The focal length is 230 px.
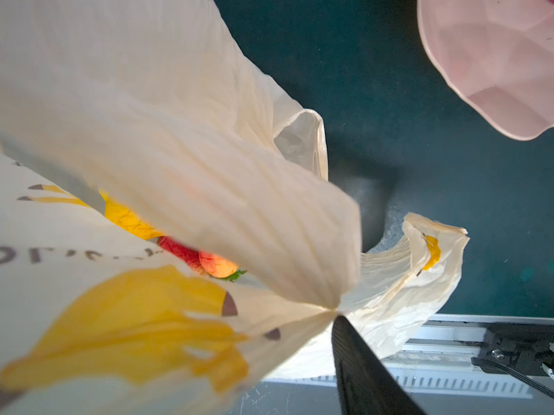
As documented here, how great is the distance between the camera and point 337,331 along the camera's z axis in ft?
0.303

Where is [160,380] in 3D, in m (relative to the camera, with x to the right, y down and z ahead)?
(-0.032, 0.045, 0.065)

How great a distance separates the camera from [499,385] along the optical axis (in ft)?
1.096

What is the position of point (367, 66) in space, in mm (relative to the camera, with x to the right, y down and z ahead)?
(86, -126, 223)

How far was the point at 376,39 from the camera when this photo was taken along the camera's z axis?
216 millimetres

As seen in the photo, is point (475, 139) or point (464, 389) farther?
point (464, 389)

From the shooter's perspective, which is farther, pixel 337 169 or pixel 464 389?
pixel 464 389

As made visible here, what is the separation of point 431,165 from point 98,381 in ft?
0.958

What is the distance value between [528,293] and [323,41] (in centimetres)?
35.8

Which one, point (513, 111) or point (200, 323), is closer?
point (200, 323)

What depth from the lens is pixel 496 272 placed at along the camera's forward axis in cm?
28.3

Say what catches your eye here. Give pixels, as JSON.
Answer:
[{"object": "yellow fruit", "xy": [127, 218]}, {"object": "small orange", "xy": [217, 264]}, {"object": "red strawberry", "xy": [179, 249]}]

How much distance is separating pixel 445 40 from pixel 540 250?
252mm

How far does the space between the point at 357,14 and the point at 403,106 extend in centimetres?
9.1

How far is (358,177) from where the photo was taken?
0.257 m

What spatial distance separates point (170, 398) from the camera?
0.063 meters

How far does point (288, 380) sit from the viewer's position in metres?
0.356

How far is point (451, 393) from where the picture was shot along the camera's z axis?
345 millimetres
